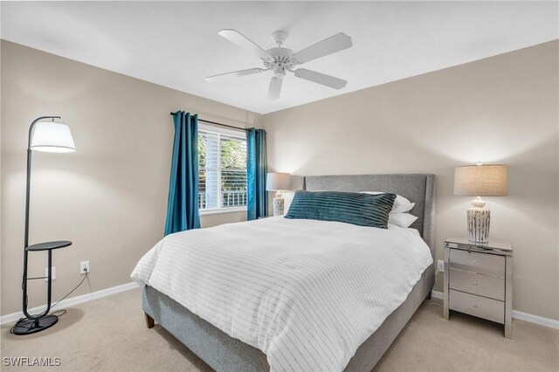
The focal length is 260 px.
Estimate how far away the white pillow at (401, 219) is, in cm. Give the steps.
Endpoints: (389, 215), (416, 220)
Physical size ≈ 28.5 cm
Apparent size = √((416 − 389)² + (220 − 215)²) = 27 px
Depth = focal length × physical size ÷ apparent size = 260 × 28.5 ÷ 27 = 274.4 cm
